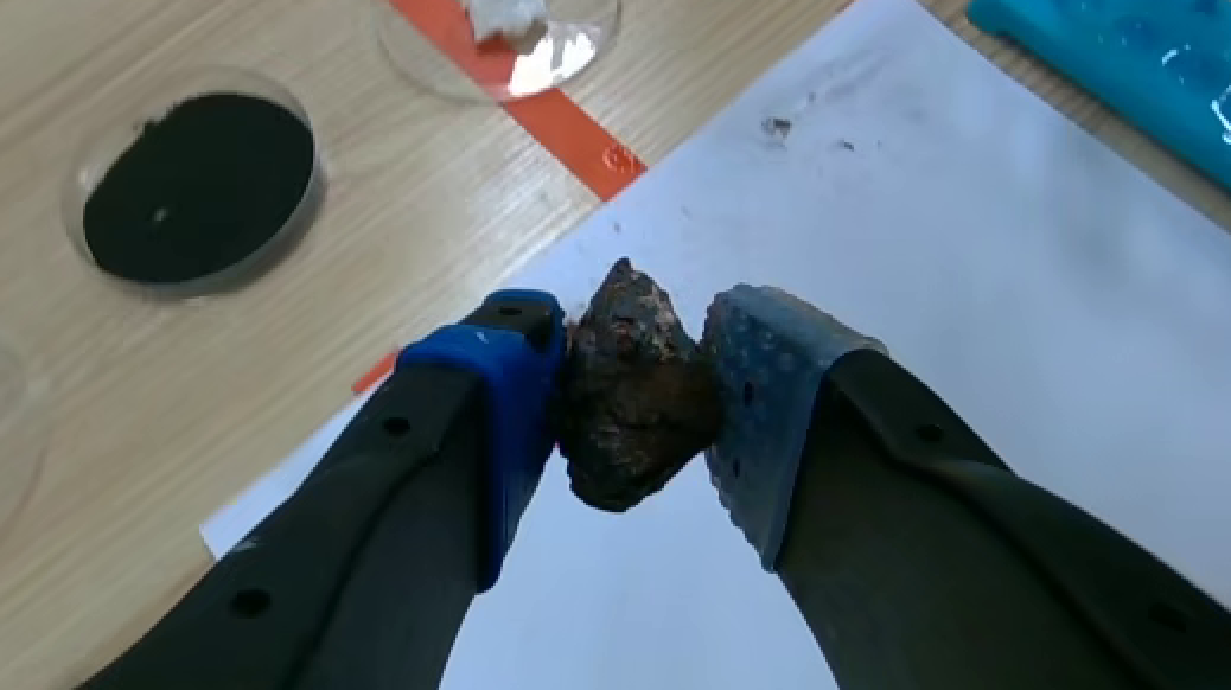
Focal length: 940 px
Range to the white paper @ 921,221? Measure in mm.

roughly 298 millimeters

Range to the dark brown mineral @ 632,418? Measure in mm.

roughly 139 millimeters

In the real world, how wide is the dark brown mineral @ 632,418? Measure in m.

roughly 0.025 meters

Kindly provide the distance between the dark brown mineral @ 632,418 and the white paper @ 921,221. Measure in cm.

roughly 19.7 centimeters

